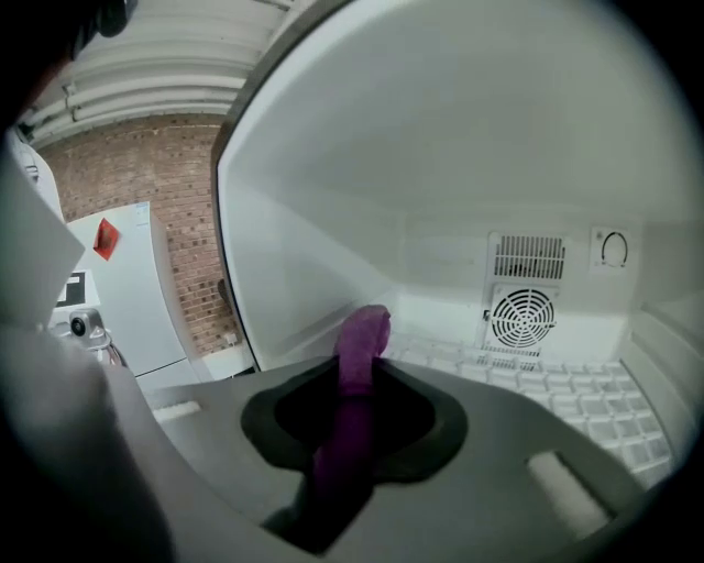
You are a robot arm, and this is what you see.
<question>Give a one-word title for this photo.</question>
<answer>Compartment</answer>
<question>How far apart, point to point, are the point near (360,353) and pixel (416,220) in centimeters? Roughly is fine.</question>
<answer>18cm</answer>
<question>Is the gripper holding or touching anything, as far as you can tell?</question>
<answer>Nothing clearly; only a purple piece, possibly its own finger, shows.</answer>
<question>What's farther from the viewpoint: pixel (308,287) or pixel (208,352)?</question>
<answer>pixel (208,352)</answer>
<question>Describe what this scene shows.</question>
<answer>A wide-angle wrist camera looks past a grey gripper into a white, box-like compartment with round and slotted vents on its back wall and a ridged grid at the bottom. A purple piece sticks out through the dark opening in the middle of the gripper. To the left are a brick wall, a white cabinet-like appliance with a red diamond-shaped sign, and a white ceiling with pipes or beams.</answer>
